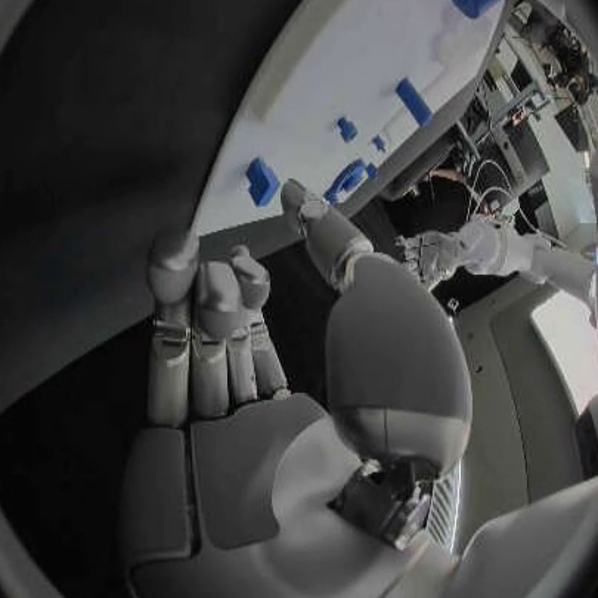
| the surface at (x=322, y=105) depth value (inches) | 4.0 |
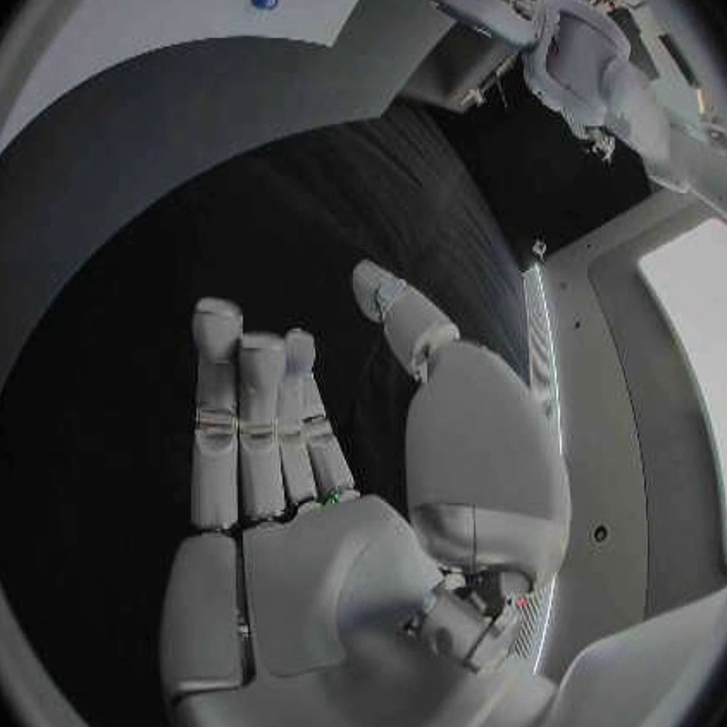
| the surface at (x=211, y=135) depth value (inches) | 7.7 |
